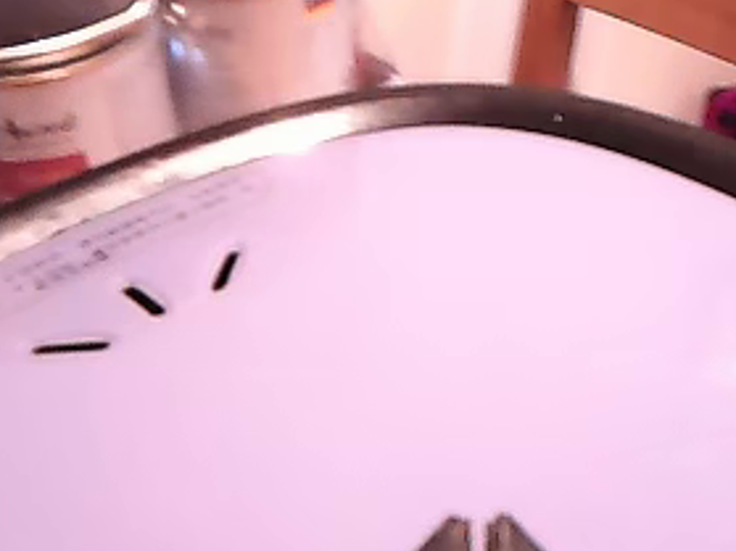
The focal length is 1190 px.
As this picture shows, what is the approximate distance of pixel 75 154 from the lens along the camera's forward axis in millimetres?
498

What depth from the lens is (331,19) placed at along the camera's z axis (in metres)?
0.548

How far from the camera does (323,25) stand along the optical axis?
546 millimetres

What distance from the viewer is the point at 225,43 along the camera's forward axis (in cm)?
52.9
